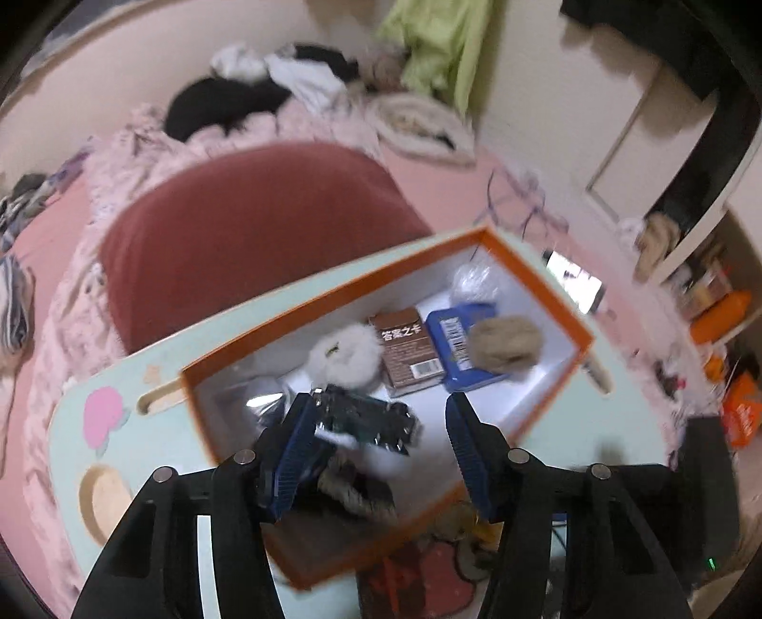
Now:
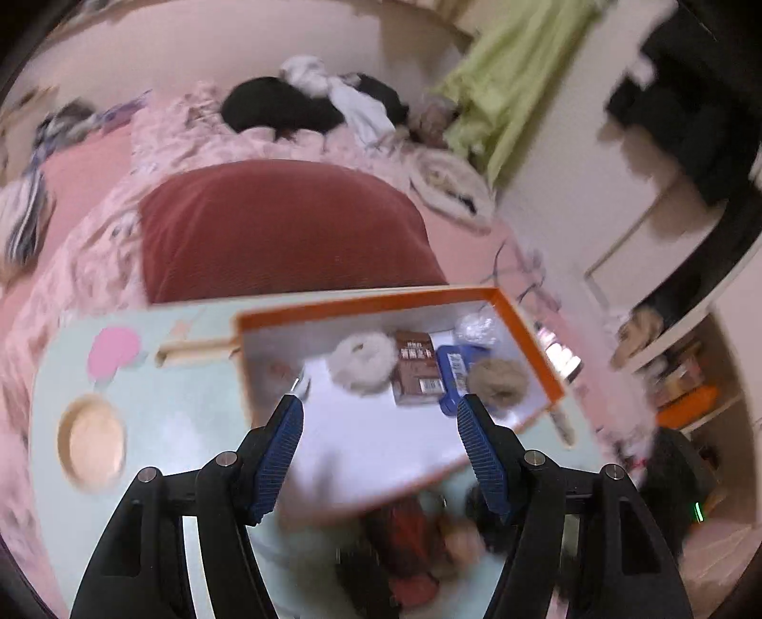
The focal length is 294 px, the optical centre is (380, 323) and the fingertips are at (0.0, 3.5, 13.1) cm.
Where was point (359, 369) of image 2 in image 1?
[341, 372]
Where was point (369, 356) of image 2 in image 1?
[348, 354]
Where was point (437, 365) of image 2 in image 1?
[429, 340]
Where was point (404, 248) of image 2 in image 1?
[370, 213]
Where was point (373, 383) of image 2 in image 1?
[360, 383]
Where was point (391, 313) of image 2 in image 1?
[363, 298]
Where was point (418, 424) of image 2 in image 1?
[420, 415]
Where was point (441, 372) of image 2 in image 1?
[435, 348]
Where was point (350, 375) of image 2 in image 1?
[333, 382]
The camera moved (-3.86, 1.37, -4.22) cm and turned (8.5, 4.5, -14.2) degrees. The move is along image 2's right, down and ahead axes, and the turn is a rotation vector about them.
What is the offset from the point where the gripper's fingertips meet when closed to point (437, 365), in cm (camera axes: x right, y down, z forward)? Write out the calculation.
Same point in image 1: (429, 340)
Lens distortion: small
Corrected for the turn = (429, 340) rotated by (-8.5, -4.5, 14.2) degrees = (395, 393)
Disparity in x = 395 - 437 = -42 px
Pixels from centre = 395 - 380 = 15 px
Depth = (focal length * move right - pixels from centre * move ahead) / disparity = (294 * (-3.86) - 15 * (-4.22)) / (-42) = (-1134.84 - (-63.3)) / (-42) = -1071.54 / (-42) = 25.5 cm
Right of the camera ≈ 5.1 cm
Down from the camera ≈ 3.7 cm
Offset = (right, down, depth) - fingertips = (5.1, 3.7, 25.5) - (0.0, 3.5, 13.1) = (5.1, 0.2, 12.4) cm
Between the fingers? no
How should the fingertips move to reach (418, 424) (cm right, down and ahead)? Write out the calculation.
Same point in image 1: (420, 415)
Lens distortion: small
Corrected for the turn = (420, 415) rotated by (-8.5, -4.5, 14.2) degrees = (368, 469)
Disparity in x = 368 - 418 = -50 px
Pixels from centre = 368 - 380 = -12 px
Depth = (focal length * move right - pixels from centre * move ahead) / disparity = (294 * (-3.86) - (-12) * (-4.22)) / (-50) = (-1134.84 - 50.64) / (-50) = -1185.48 / (-50) = 23.7 cm
Right of the camera ≈ 3.3 cm
Down from the camera ≈ 8.4 cm
Offset = (right, down, depth) - fingertips = (3.3, 8.4, 23.7) - (0.0, 3.5, 13.1) = (3.3, 4.9, 10.6) cm
Between the fingers? no
